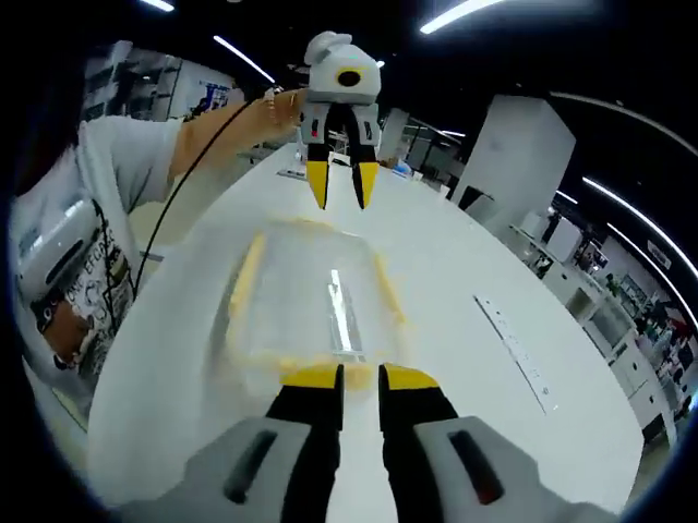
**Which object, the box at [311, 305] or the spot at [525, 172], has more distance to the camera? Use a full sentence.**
Of the two, the box at [311, 305] and the spot at [525, 172], the farther is the spot at [525, 172].

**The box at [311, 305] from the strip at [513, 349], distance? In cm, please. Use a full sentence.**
The real-world distance between the box at [311, 305] and the strip at [513, 349] is approximately 35.6 centimetres.

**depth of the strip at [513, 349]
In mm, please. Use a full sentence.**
Looking through the camera, the strip at [513, 349] is about 332 millimetres away.

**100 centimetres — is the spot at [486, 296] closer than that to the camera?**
yes

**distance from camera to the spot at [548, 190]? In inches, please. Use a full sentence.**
The camera sees the spot at [548, 190] at a depth of 94.0 inches.

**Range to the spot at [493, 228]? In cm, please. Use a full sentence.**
In camera coordinates, the spot at [493, 228] has a depth of 260.4 centimetres.

